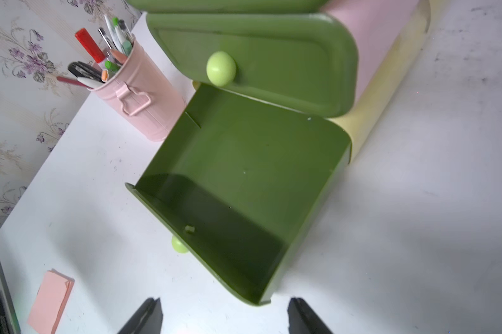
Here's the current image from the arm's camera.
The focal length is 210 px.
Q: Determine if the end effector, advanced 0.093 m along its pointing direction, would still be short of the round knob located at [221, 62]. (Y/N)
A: Y
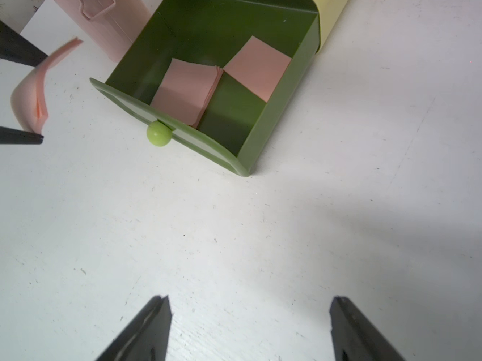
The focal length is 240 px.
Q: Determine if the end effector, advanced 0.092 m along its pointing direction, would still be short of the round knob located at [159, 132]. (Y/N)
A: Y
